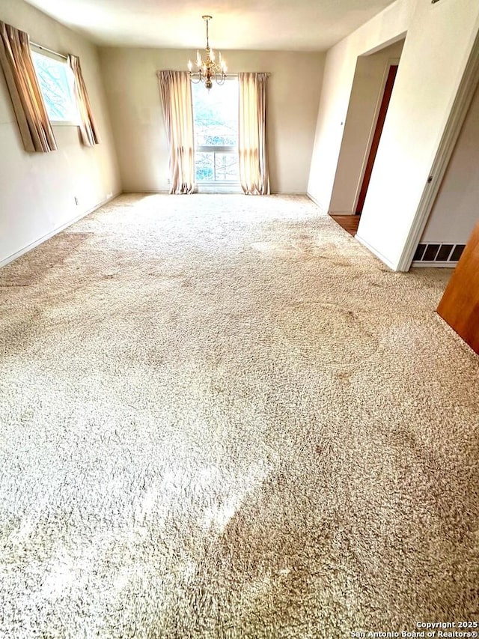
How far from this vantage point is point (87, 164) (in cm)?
441

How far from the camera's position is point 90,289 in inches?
97.7

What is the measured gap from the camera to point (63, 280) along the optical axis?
103 inches

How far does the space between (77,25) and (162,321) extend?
443cm

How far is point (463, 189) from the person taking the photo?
2496mm

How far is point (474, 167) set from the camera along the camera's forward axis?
239 centimetres

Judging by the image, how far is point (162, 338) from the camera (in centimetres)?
193

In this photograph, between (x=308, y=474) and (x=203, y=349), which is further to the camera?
(x=203, y=349)

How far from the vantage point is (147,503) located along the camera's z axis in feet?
3.54

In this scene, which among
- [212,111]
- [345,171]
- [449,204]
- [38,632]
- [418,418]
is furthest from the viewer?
[212,111]

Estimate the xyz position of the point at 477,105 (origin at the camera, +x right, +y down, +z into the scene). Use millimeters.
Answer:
(1789, -1611, 2145)

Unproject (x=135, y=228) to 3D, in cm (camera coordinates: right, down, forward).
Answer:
(-143, -124, 391)

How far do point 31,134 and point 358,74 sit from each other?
406 centimetres

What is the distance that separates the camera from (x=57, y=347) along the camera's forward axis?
1.83m

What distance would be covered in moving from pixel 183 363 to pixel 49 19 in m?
4.59

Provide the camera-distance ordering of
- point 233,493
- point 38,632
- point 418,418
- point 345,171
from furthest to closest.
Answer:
1. point 345,171
2. point 418,418
3. point 233,493
4. point 38,632

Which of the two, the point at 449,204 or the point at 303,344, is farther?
the point at 449,204

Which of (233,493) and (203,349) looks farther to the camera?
(203,349)

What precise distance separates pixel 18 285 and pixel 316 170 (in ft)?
16.8

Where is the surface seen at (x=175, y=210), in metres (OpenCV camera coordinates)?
(-1.07, -1.83, 4.76)

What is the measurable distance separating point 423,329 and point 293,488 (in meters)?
1.54

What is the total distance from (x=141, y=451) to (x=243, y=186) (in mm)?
5609

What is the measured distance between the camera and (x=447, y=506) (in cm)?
108
